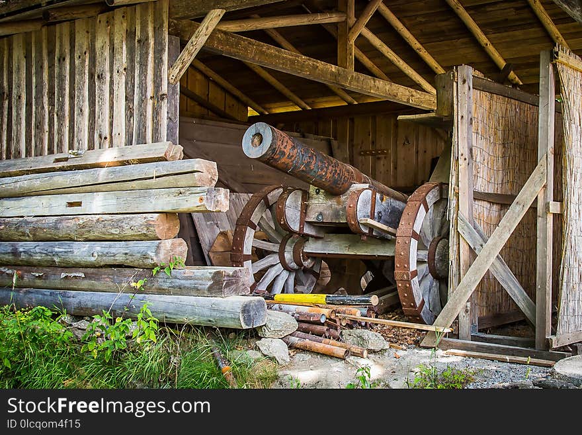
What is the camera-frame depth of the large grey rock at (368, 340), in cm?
513.3
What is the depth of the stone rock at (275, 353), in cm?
470.3
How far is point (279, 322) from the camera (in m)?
4.938
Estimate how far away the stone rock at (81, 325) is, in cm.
508.6
